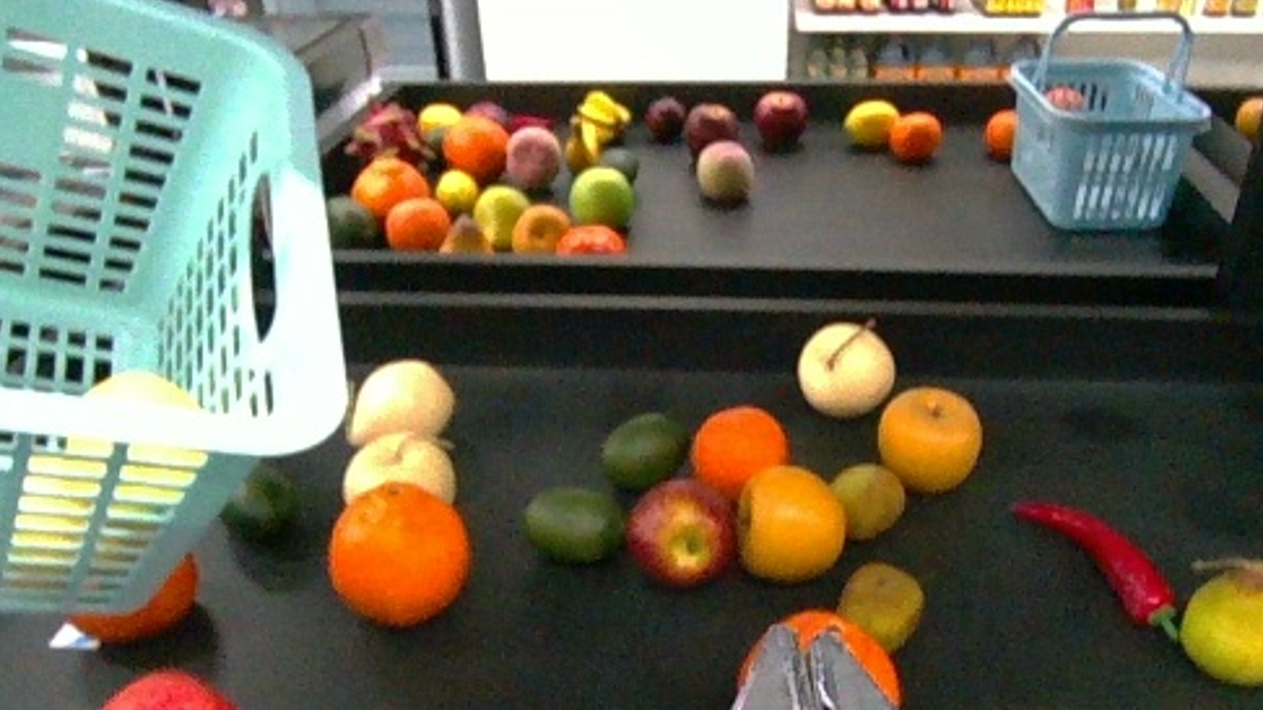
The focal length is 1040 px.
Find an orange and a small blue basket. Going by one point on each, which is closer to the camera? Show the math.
Orange: pixel (401, 547), depth: about 69.9 cm
Small blue basket: pixel (1100, 165), depth: about 138.6 cm
Compare the depths: 69.9 < 138.6
Answer: orange
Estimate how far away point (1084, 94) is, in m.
1.568
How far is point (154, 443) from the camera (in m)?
0.359
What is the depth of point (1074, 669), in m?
0.701
